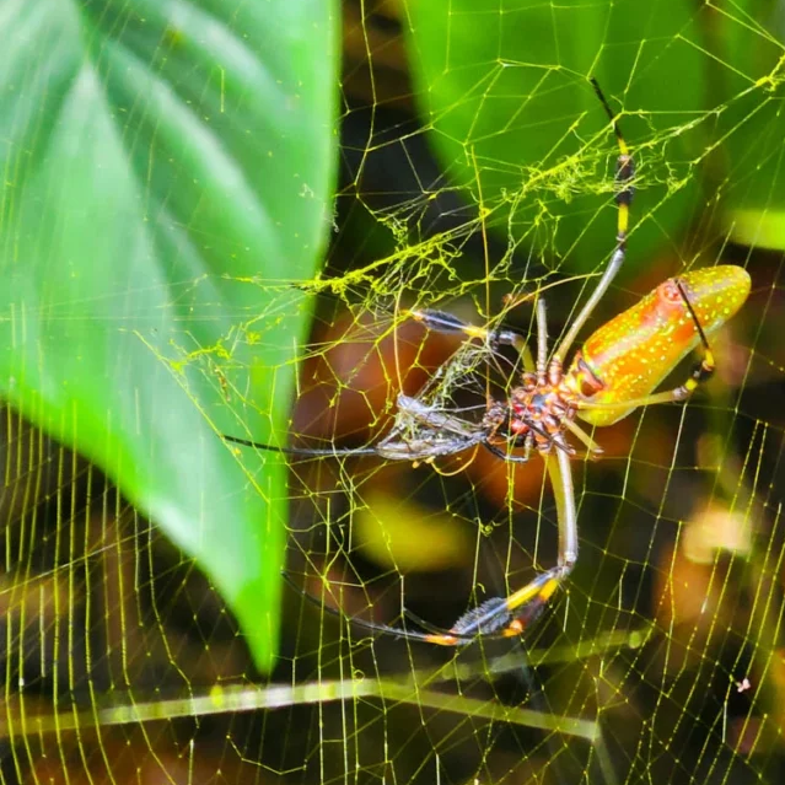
In the real scene, the golden silk orb-weaver spider @ [563, 401] and the point at [512, 526] are separated by 1.7 cm, point to point.
Judging by eye, the point at [450, 612] is 11.9 cm from the camera.
The point at [393, 186] lies at a distance from the point at [450, 612] of about 4.9 cm.
The distance between the lens and the point at [512, 526] is 11.9 cm.
From the viewpoint of this photo, the golden silk orb-weaver spider @ [563, 401] is 11.3 cm away.
The estimated depth of the point at [722, 593] from the camera is 12.2 cm.
